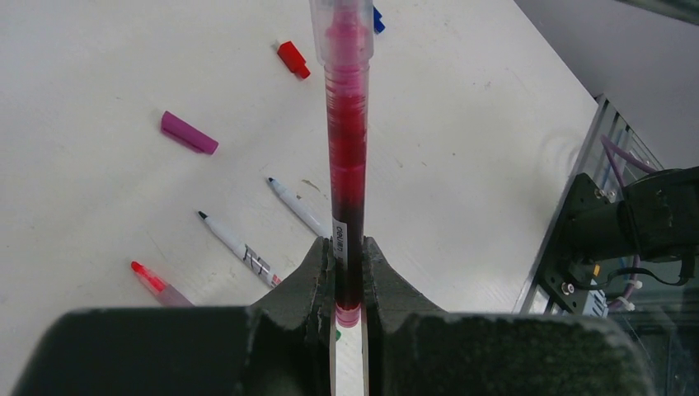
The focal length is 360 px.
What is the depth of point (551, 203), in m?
0.446
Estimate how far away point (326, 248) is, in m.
0.126
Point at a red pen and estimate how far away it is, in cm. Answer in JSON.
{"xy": [163, 290], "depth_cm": 22.2}
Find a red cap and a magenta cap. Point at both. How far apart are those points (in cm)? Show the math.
Red cap: pixel (287, 51), depth ≈ 31.7 cm
Magenta cap: pixel (183, 132), depth ≈ 25.6 cm
Difference across the image ≈ 10.5 cm
Depth difference = 31.7 - 25.6 = 6.1 cm
Distance = √(difference across the image² + depth difference²) = √(10.5² + 6.1²) = 12.1 cm
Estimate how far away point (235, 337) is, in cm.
3.4
